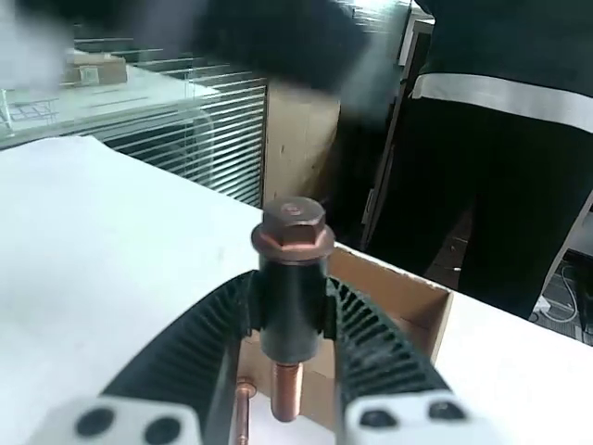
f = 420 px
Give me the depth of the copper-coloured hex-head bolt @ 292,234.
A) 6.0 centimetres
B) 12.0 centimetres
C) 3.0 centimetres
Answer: B
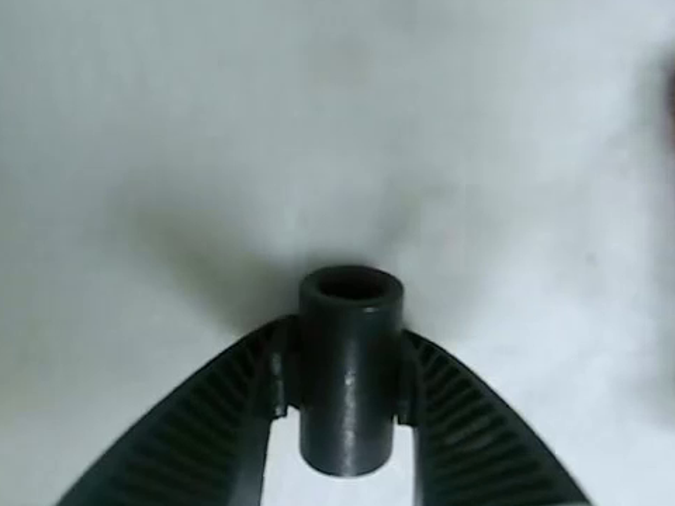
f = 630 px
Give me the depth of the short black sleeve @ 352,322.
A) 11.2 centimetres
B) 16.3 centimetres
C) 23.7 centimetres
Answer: A
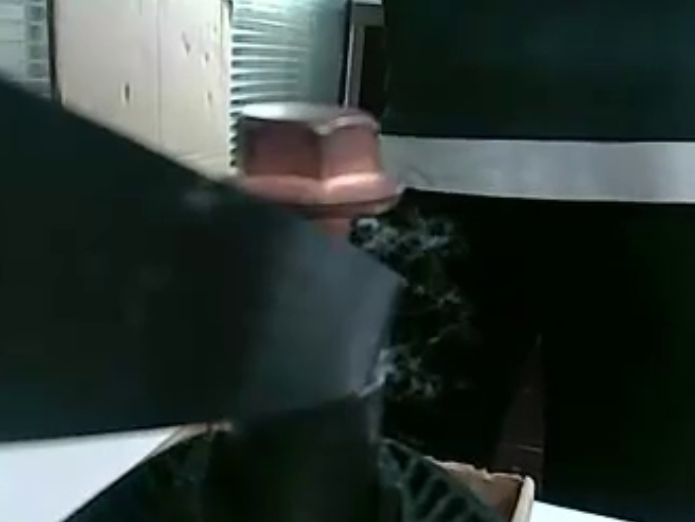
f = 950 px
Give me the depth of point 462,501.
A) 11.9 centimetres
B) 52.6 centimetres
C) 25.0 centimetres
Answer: A
